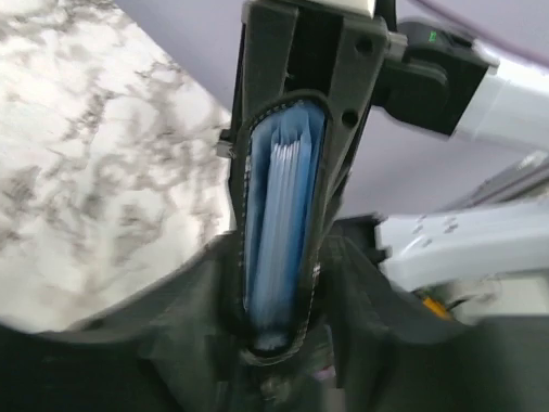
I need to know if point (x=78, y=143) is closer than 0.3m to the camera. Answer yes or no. no
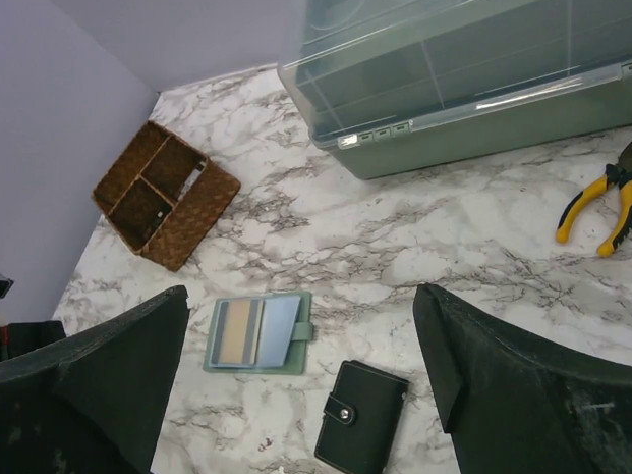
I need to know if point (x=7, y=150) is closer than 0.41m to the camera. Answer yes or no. no
